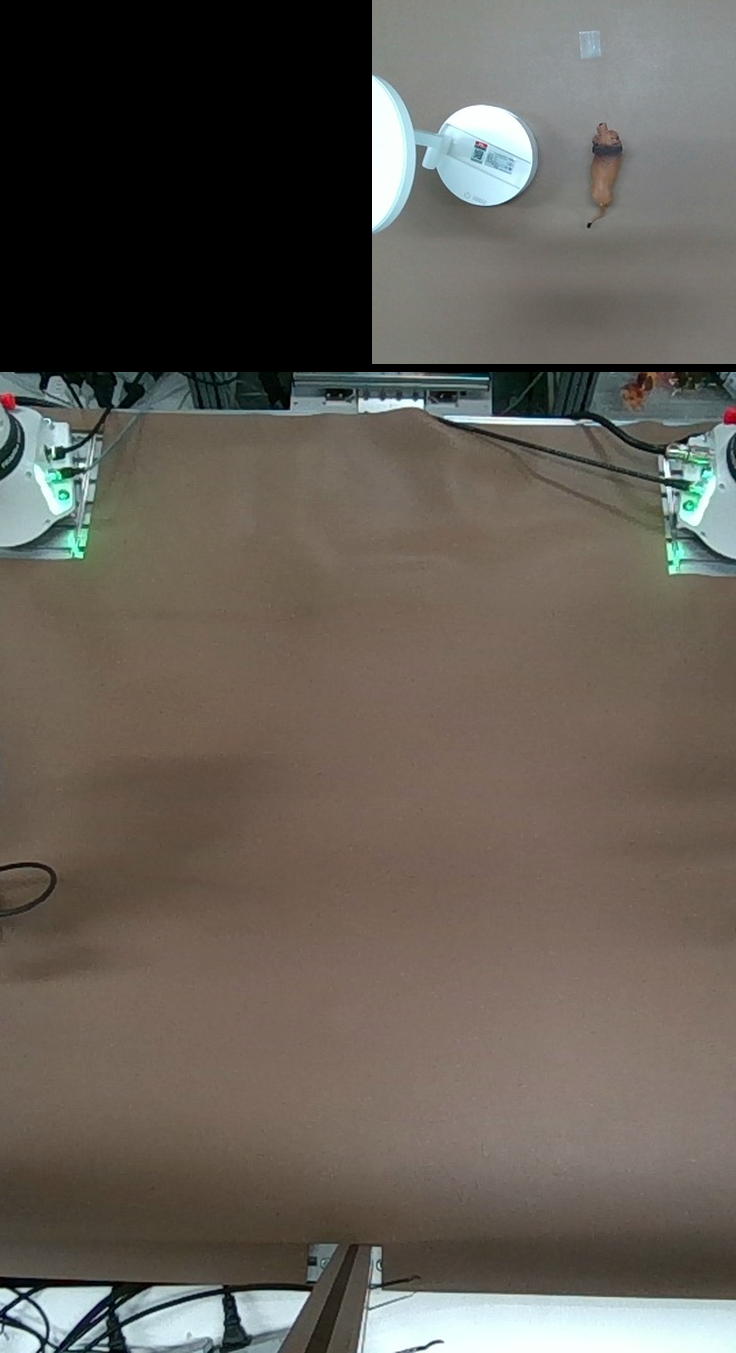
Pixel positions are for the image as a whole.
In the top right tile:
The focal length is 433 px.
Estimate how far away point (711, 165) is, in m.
0.527
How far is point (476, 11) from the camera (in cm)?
50.5
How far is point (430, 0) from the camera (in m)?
0.505
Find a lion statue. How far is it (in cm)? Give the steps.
Position in the image: (605, 173)
Edges: (590, 174), (616, 176)
Apparent span = sqrt((616 - 590)**2 + (176 - 174)**2) = 26 px
True span ~ 3.1 cm
Distance from the camera = focal length * true span / apparent span = 433 * 3.1 / 26 = 51.6 cm
